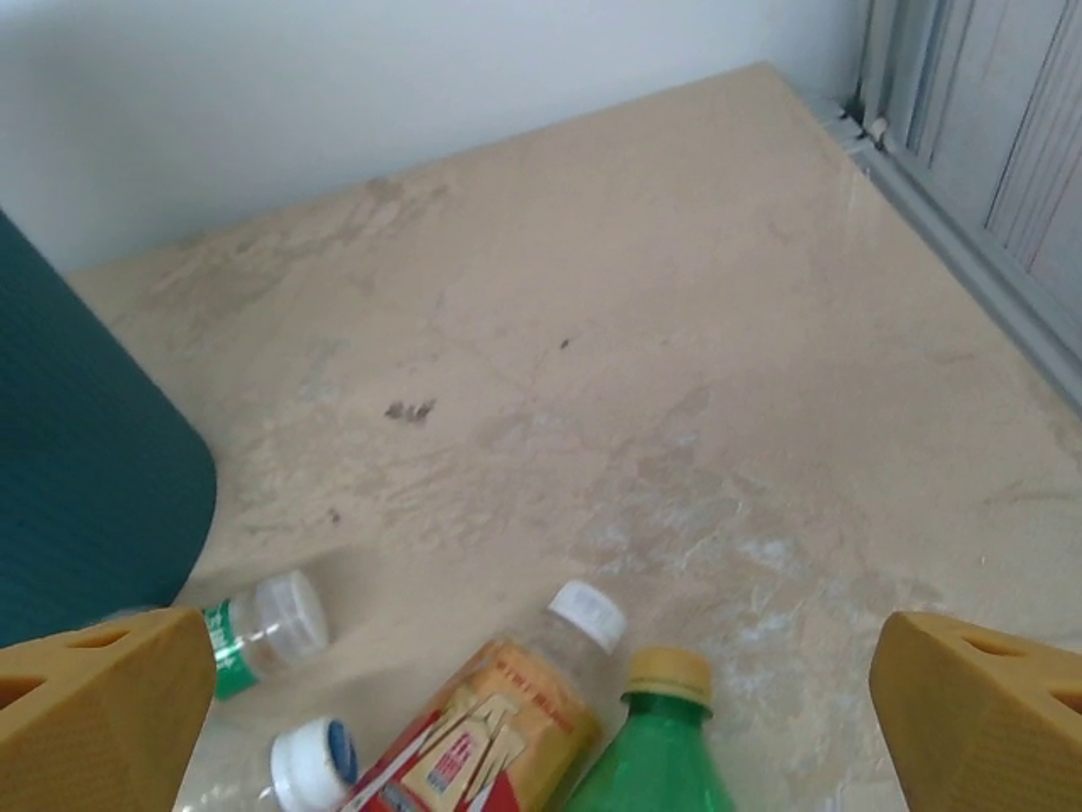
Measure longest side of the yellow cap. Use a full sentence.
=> The longest side of the yellow cap is approximately 2.8 centimeters.
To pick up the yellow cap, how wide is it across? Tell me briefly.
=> Width-wise, the yellow cap comes in at 1.6 centimeters.
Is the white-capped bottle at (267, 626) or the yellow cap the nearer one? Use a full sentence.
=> In the depth comparison of the white-capped bottle at (267, 626) and the yellow cap, the closer one is the yellow cap.
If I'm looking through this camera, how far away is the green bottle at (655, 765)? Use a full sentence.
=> Relative to the camera, the green bottle at (655, 765) sits at a depth of 21.1 centimeters.
